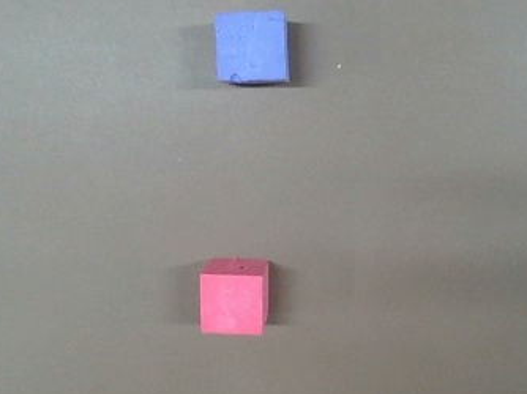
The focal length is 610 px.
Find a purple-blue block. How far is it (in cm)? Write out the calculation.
Position in the image: (251, 40)
Opposite edges: (250, 11), (253, 82)
Apparent size = sqrt((253 - 250)^2 + (82 - 11)^2) = 71 px
Actual size: about 6.1 cm
Depth = focal length * actual size / apparent size = 610 * 6.1 / 71 = 52.4 cm
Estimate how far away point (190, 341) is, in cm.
64.8
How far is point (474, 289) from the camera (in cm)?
62.7
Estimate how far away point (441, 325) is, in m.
0.635
